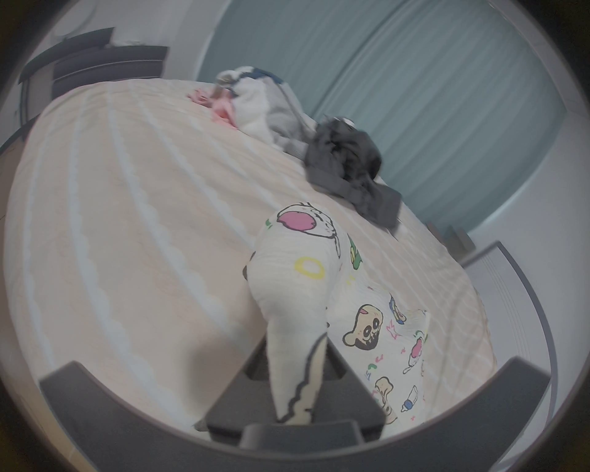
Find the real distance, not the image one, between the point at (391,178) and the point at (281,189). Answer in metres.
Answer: about 1.321 m
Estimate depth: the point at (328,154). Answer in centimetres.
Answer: about 33.1 cm
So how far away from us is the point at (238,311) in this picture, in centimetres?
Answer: about 12.8 cm
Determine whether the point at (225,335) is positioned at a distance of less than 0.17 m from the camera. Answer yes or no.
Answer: yes
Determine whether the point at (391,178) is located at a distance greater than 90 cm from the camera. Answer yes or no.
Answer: yes
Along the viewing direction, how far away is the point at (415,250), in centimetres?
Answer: about 49.9 cm
